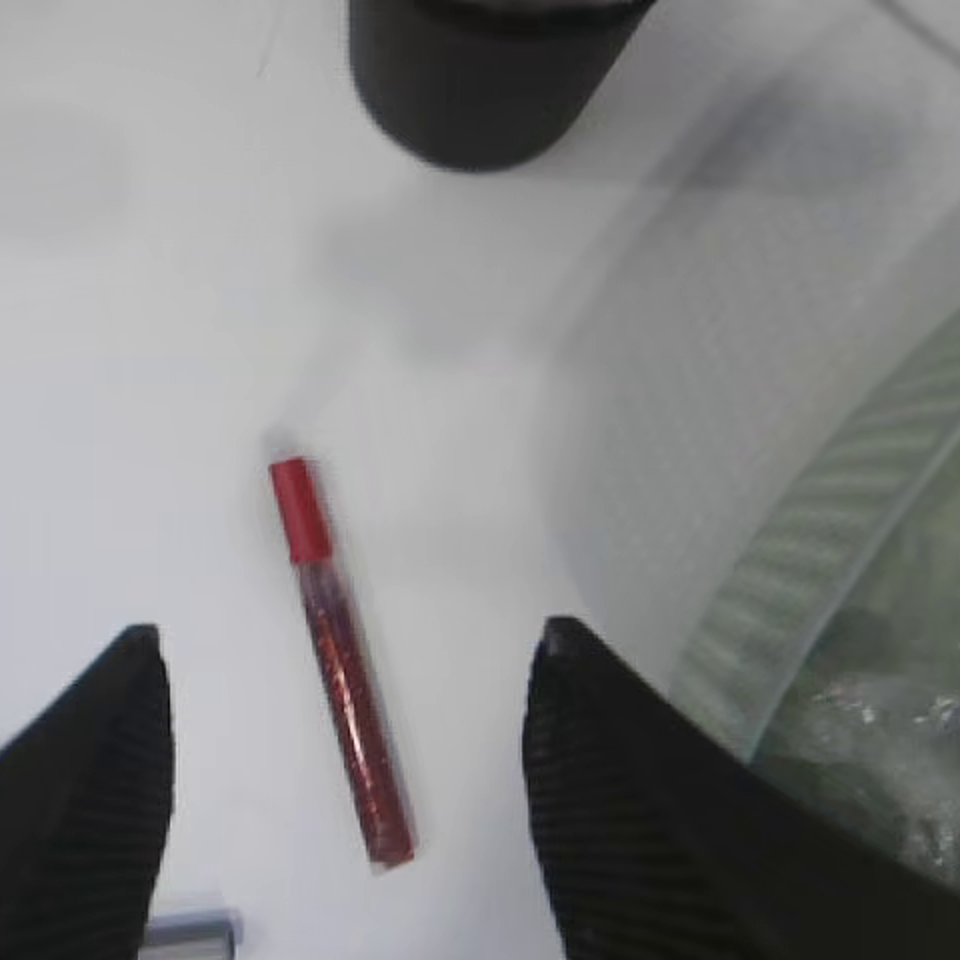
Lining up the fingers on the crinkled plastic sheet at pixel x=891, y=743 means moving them 151mm to the right and 114mm down.
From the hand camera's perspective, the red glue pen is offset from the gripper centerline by 112mm down.
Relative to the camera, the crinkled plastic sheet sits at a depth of 271mm.
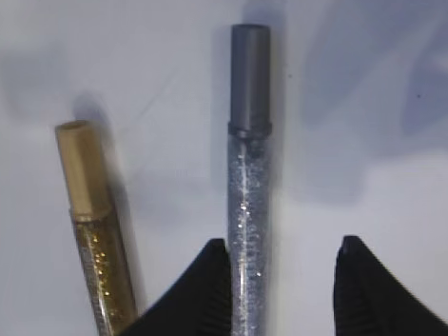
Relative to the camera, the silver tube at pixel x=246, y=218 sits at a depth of 158mm.
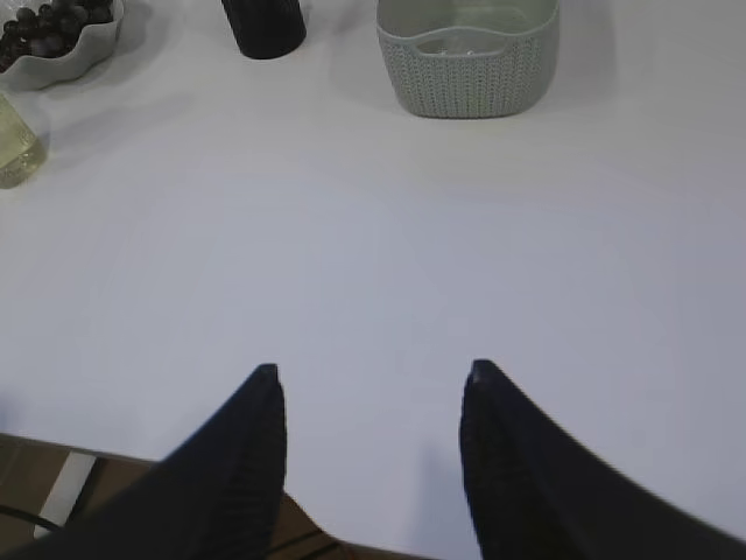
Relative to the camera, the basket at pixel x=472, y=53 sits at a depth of 451mm.
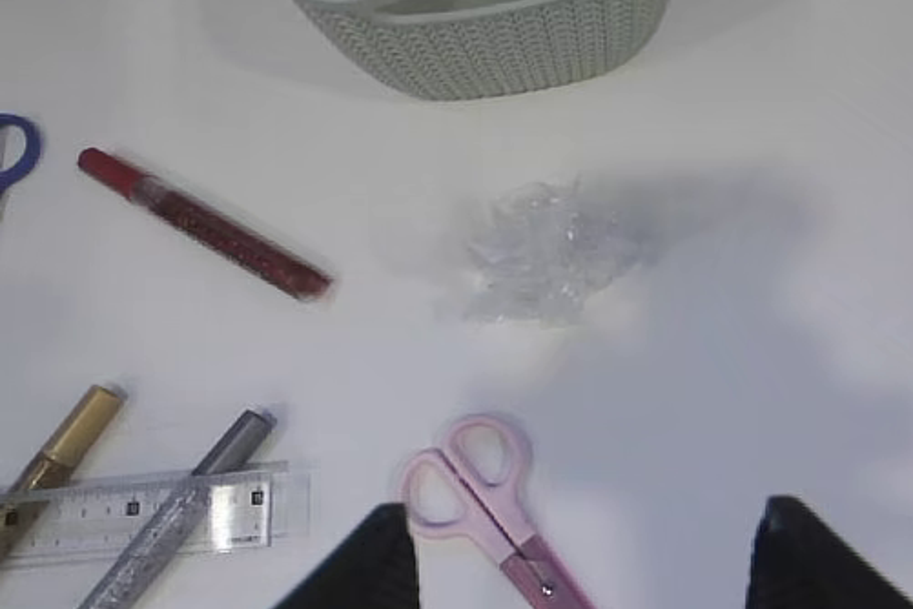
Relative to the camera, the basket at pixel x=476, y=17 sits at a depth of 316mm.
